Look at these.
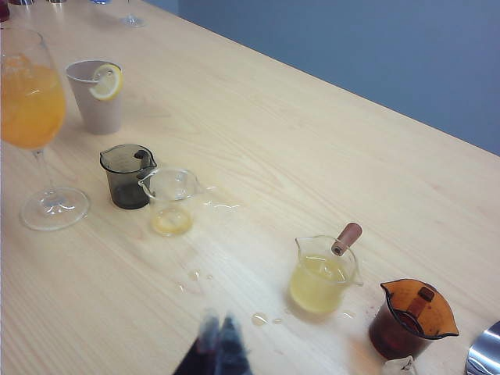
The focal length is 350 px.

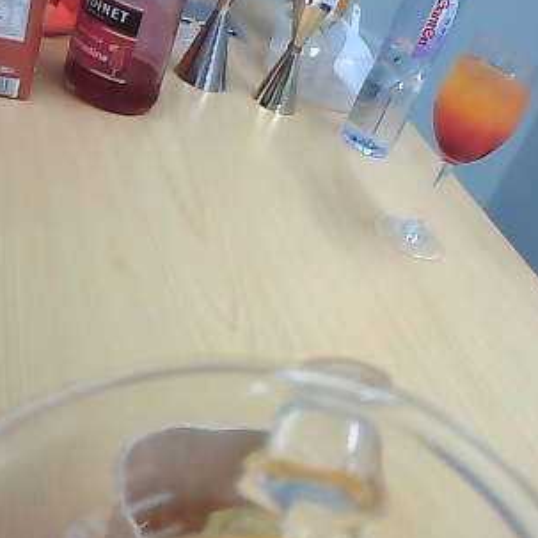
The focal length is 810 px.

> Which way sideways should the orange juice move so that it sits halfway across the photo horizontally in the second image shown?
left
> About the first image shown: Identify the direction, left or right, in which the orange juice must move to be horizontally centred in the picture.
right
